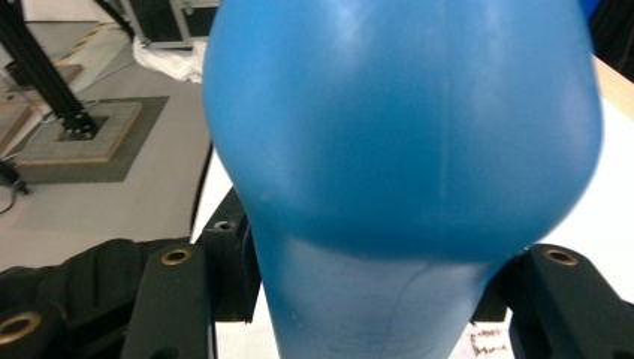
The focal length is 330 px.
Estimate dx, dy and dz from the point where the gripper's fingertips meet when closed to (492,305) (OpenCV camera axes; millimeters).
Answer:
(35, 25, -31)

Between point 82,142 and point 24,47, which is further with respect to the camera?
point 82,142

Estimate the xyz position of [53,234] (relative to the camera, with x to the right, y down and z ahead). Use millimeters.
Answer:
(-937, 196, 1147)

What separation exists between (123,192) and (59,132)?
1.882ft

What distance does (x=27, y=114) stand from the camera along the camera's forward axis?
1625 mm

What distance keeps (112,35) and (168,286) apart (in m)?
2.818

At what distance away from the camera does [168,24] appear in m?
1.780

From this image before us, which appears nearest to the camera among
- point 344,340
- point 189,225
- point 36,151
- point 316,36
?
point 316,36

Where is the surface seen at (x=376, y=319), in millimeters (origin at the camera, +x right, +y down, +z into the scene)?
(12, 28, 64)

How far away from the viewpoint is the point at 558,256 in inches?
2.85

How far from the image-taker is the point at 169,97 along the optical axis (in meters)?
1.690

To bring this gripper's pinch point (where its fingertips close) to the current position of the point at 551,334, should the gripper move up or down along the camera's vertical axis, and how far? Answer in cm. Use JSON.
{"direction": "down", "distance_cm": 2.2}

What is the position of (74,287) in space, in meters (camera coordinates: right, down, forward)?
(-0.264, 0.119, 0.351)

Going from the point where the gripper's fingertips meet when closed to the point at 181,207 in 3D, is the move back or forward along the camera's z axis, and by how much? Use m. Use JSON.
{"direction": "forward", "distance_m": 1.088}

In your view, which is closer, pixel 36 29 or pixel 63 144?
pixel 63 144

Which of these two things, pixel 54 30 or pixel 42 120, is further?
pixel 54 30

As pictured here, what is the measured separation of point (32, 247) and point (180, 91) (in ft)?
3.155

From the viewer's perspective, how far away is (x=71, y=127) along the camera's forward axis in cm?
145.3

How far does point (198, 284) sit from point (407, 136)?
0.048 metres

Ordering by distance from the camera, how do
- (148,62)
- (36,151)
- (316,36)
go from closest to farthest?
(316,36)
(36,151)
(148,62)

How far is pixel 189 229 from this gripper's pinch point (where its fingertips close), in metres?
1.129

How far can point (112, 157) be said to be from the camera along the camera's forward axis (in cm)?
139.1

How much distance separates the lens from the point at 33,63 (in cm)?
125.2

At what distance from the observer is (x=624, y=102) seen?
1.413 ft

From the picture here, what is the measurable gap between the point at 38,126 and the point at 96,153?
17.63 inches

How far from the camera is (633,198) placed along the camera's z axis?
12.29 inches

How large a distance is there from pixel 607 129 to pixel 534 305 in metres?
0.443
